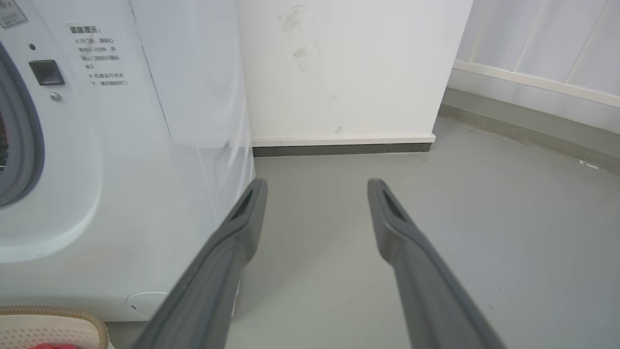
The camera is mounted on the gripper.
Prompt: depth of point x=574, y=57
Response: I'd say 108 cm.

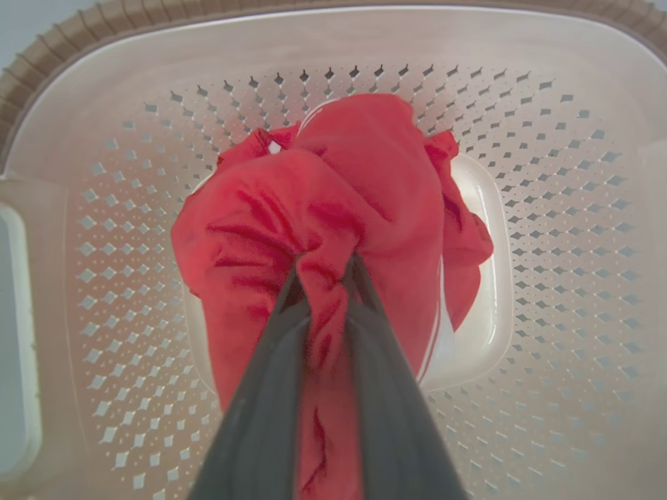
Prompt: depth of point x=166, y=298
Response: I'd say 21 cm.

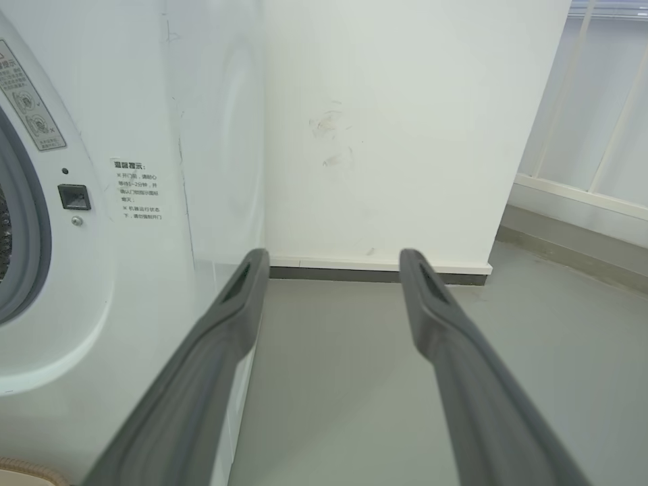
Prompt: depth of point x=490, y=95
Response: I'd say 83 cm.

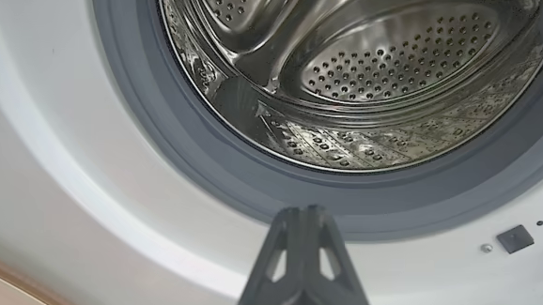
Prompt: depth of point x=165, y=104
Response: I'd say 36 cm.

